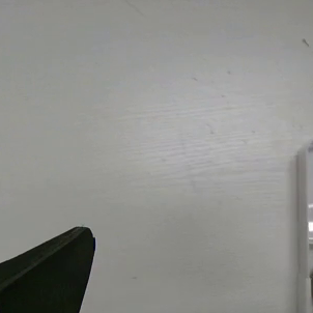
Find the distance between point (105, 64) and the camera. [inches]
approx. 17.6 inches
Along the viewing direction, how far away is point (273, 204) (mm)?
approx. 407 millimetres
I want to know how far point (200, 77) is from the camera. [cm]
approx. 43.4 centimetres
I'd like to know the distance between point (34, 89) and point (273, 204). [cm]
approx. 27.5 centimetres
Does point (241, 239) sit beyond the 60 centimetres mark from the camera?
no
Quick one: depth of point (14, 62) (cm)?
approx. 45.8 centimetres
